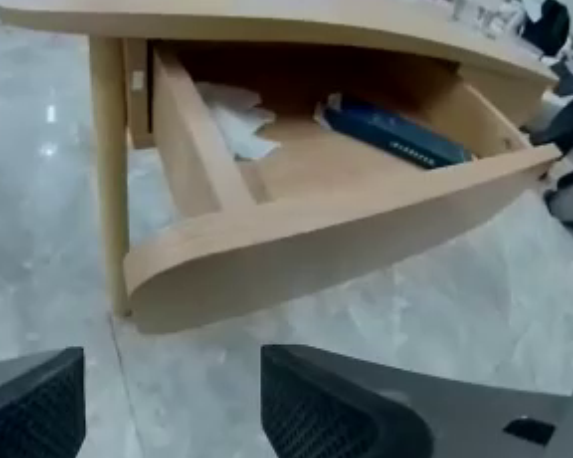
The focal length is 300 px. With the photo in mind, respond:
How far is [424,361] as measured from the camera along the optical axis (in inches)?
22.89

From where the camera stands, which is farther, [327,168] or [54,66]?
[54,66]

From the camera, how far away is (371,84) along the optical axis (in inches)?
14.88

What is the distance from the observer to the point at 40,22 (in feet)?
0.408

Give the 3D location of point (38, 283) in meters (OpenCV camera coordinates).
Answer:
(-0.421, 0.110, 0.406)

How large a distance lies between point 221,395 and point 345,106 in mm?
420

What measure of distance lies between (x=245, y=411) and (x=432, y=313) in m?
0.436

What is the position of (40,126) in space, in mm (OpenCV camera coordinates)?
(-684, -299, 637)

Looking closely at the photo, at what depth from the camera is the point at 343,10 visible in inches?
9.27

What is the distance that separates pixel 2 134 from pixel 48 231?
1.450ft

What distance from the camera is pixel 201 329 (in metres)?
0.477

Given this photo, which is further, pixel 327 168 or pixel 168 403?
pixel 168 403

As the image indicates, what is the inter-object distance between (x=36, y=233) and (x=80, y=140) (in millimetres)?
328

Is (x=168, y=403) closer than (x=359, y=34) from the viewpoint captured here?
No

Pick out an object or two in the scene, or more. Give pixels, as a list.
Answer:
- drawer (321, 222)

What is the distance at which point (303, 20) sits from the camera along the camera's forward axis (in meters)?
0.177

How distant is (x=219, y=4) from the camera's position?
0.168 meters

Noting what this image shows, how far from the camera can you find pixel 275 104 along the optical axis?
293 mm
